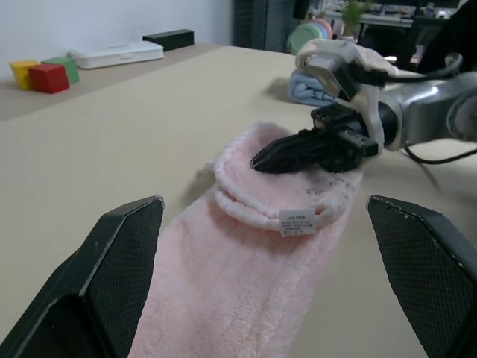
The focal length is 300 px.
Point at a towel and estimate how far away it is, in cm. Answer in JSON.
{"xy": [232, 283], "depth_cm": 19.1}
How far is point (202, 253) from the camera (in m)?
0.21
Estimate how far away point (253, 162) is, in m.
0.29
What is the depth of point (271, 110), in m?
0.47
